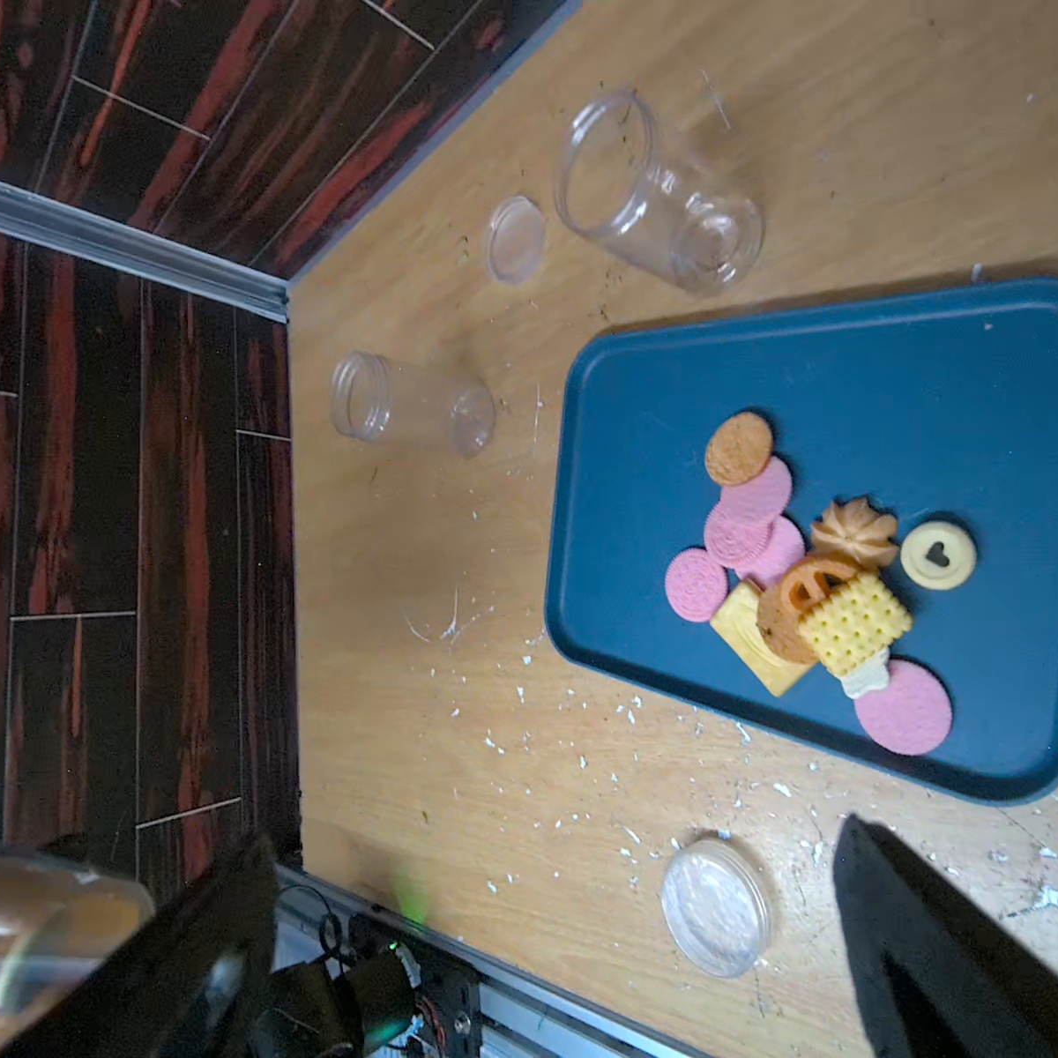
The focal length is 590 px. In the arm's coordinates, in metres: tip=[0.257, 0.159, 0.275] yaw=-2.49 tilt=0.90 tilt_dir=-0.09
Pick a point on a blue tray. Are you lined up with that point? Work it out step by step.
Blue tray: at (942, 402)
Spot straight below the gripper: (923, 679)
Offset right in the image: about 0.014 m
Offset up in the image: about 0.125 m
Image right, in the arm's axes = (cos(yaw), sin(yaw)) = (cos(-2.49), sin(-2.49)) = (-0.795, -0.606)
Image up, in the arm's axes = (-sin(yaw), cos(yaw)) = (0.606, -0.795)
Move = offset right * image right + offset up * image up = 0.014 * (-0.795, -0.606) + 0.125 * (0.606, -0.795) = (0.065, -0.108) m
Target = tip + move = (0.257, 0.159) + (0.065, -0.108) = (0.322, 0.051) m
Length of the move = sqrt(0.065^2 + (-0.108)^2) = 0.126 m
Lined up (within 0.02 m)? 0.126 >= 0.02, so no
